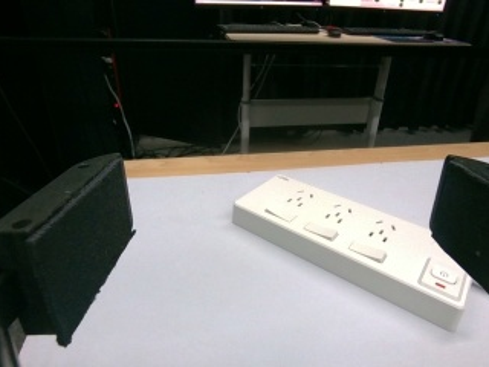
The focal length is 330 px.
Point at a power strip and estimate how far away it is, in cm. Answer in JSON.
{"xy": [375, 248], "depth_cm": 28.5}
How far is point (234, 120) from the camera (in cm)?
215.9
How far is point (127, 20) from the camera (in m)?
1.733
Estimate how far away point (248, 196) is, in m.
0.356
